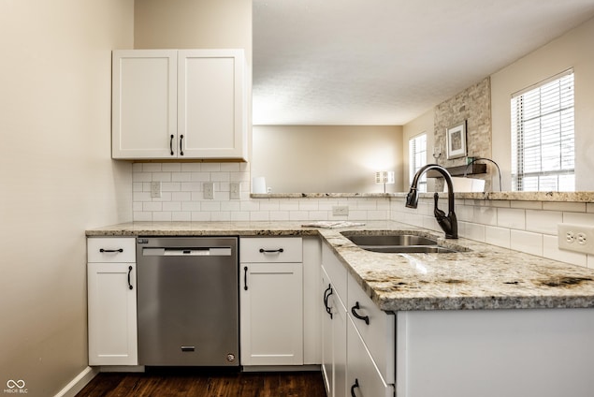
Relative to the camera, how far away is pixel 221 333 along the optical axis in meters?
1.99

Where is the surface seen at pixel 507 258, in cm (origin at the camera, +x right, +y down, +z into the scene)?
(66, 19, 109)

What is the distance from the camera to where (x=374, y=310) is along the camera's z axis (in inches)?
31.5

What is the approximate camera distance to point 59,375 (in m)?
1.77

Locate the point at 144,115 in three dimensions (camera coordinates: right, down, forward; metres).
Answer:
(-1.00, -0.55, 2.30)

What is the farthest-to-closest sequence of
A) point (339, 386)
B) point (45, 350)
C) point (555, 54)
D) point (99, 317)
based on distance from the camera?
point (555, 54) → point (99, 317) → point (45, 350) → point (339, 386)

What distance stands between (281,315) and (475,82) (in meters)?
5.24

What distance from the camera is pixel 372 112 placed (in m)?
7.55

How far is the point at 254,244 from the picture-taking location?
2.00m

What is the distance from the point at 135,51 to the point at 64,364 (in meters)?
1.89

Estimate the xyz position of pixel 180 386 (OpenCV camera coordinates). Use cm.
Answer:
(-65, 104, 194)

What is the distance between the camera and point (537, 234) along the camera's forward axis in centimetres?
114

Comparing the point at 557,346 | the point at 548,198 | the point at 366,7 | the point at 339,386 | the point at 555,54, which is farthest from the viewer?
the point at 555,54

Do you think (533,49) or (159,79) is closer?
(159,79)

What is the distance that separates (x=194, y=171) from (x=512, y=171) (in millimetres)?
4224

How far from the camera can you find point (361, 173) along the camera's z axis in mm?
8802

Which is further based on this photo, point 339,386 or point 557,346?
point 339,386

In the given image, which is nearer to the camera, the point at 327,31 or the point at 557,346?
the point at 557,346

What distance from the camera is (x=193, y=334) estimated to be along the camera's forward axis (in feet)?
6.51

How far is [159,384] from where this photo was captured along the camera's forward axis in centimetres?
196

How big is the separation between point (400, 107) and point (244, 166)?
17.6 ft

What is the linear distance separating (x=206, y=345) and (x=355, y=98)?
5.43m

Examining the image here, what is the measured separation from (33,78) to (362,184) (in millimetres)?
7786
